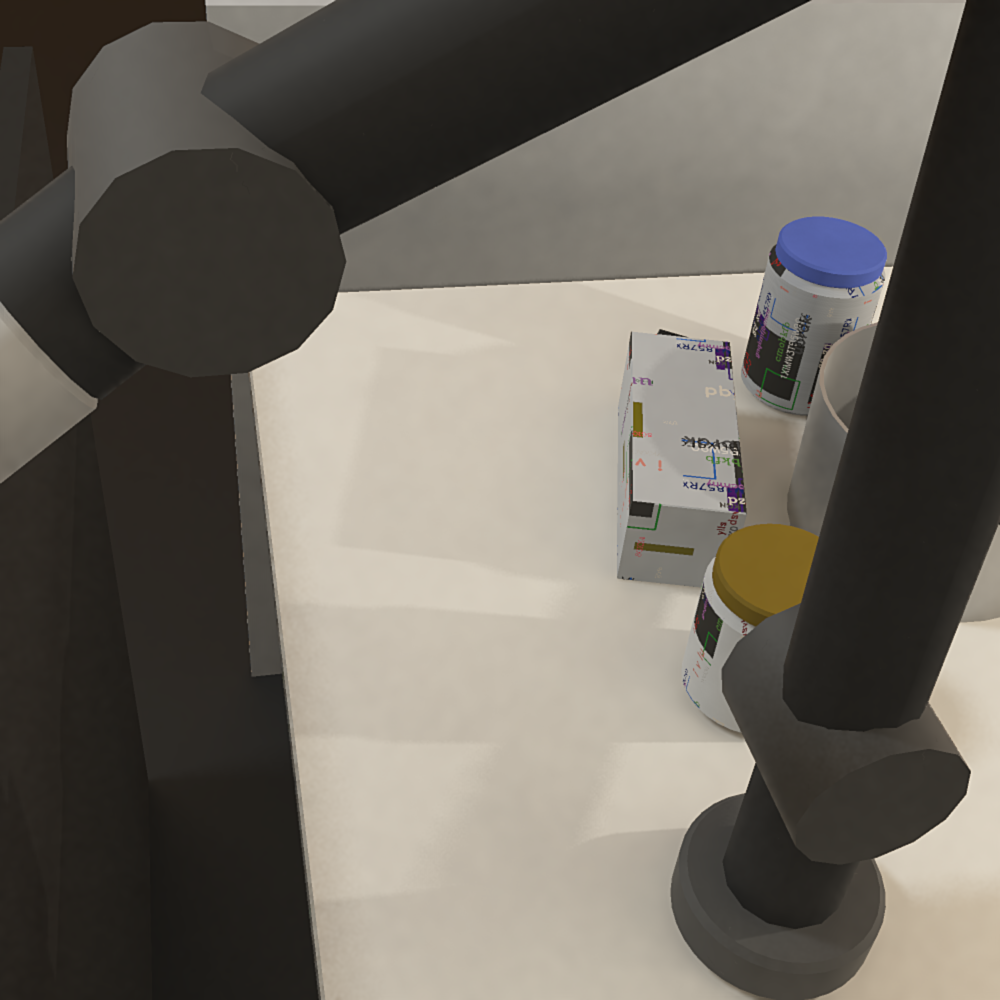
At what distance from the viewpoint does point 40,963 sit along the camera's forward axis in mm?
687

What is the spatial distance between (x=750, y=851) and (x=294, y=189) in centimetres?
42.5

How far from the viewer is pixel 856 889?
716 mm

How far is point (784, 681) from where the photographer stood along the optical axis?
0.617m

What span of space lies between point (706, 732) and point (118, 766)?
606 millimetres

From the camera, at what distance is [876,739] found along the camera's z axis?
1.912ft

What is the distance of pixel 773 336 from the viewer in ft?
3.425

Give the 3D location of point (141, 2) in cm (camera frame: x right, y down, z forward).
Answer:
(-85.1, -118.0, 319.8)

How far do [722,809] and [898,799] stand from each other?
15.9 cm

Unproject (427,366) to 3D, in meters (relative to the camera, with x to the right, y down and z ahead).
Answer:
(-0.059, -0.108, 1.091)

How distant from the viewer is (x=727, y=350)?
101.4 centimetres

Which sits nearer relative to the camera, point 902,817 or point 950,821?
point 902,817

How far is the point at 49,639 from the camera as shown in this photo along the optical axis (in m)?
0.818

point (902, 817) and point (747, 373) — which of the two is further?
point (747, 373)

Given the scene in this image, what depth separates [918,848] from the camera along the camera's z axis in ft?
2.561

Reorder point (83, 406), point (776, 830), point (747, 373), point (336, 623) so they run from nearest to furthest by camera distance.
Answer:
point (83, 406) < point (776, 830) < point (336, 623) < point (747, 373)

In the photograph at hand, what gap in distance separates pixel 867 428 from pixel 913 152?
96.8 centimetres
